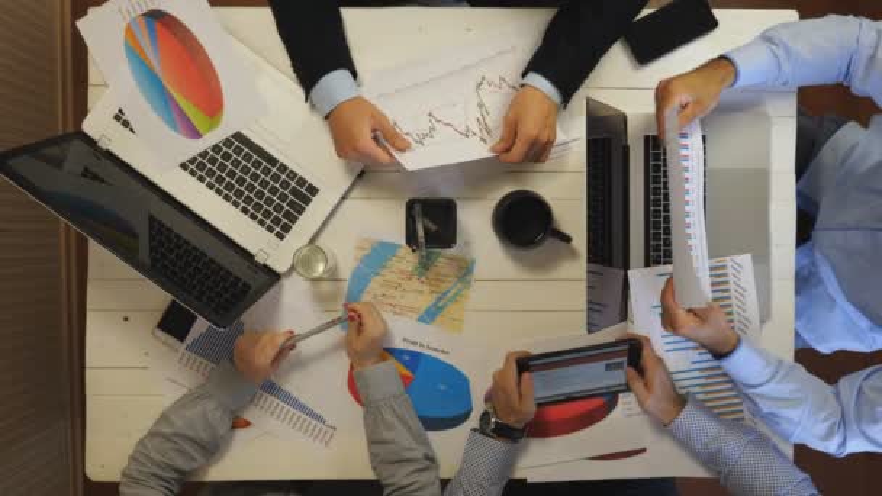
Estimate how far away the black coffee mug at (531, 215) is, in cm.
99.8
